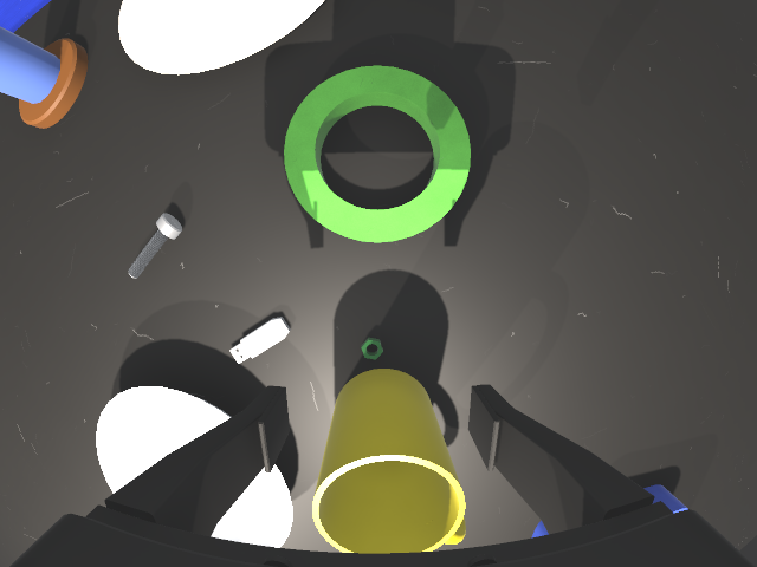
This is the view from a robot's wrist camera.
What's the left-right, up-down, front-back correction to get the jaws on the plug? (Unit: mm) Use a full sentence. The fingertips need to go 80 millimetres left, 0 millimetres up and 104 millimetres forward.
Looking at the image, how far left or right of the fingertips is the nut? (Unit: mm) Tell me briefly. Maybe 2 millimetres left.
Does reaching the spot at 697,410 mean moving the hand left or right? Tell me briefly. The spot at 697,410? right.
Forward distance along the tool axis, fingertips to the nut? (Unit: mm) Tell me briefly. Approximately 107 millimetres.
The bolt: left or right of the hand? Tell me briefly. Going by the photo, left.
